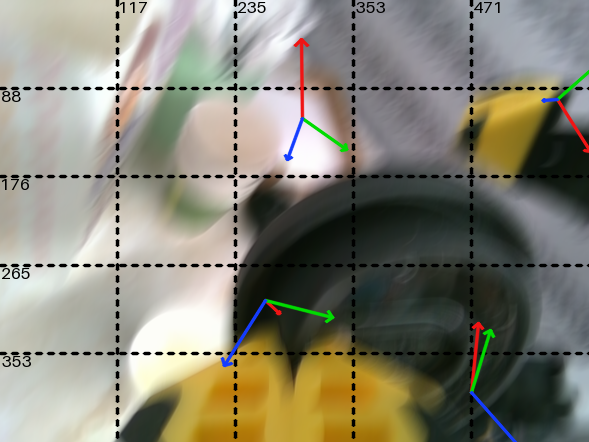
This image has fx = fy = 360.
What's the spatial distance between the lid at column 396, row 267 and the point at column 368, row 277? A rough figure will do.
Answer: 7 millimetres
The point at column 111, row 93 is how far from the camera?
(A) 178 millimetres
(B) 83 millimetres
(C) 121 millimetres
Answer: (A)
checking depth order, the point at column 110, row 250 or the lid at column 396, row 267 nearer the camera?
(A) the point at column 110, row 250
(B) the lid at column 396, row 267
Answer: (B)
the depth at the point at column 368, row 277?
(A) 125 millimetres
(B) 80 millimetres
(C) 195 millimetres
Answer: (B)
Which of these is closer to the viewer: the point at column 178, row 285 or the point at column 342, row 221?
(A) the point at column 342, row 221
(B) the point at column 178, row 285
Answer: (A)
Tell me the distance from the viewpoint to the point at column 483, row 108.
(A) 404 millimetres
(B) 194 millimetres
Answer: (B)
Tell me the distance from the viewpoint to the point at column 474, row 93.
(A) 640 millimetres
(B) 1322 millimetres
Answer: (A)
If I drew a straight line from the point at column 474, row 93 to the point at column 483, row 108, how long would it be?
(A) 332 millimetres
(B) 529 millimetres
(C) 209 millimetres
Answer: (B)
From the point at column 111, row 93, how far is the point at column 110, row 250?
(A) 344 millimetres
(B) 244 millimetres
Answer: (B)
